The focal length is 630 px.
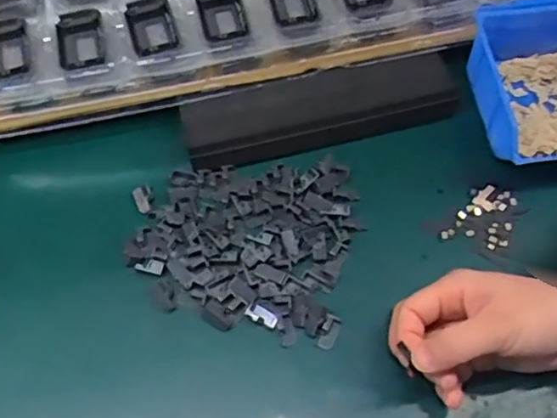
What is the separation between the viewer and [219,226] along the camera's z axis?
0.473 metres

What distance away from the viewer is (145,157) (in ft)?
1.658

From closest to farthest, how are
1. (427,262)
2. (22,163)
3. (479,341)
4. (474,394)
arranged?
1. (479,341)
2. (474,394)
3. (427,262)
4. (22,163)

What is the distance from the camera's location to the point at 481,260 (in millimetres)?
460

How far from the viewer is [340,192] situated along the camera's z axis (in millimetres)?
483

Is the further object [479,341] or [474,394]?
[474,394]

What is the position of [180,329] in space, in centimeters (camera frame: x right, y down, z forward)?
(-6.9, 8.4, 44.5)

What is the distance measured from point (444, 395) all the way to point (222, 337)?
6.02 inches

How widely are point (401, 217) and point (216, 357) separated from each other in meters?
0.169

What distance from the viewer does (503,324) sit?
358 mm

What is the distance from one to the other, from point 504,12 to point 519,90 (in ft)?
0.223

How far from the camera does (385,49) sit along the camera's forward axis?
1.670 feet

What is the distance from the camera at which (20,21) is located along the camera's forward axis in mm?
522

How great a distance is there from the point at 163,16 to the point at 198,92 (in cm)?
7.6

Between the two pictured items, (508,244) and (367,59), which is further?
(367,59)

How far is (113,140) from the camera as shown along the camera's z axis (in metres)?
0.510

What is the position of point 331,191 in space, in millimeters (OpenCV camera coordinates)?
(41, -14, 483)

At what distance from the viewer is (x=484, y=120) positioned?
1.637ft

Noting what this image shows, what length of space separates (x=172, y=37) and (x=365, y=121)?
6.65 inches

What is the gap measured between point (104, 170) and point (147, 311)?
12.7cm

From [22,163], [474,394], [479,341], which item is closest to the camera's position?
[479,341]

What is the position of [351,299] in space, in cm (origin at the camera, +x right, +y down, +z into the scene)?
(5.1, 6.3, 44.4)

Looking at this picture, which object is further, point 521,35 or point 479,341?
point 521,35
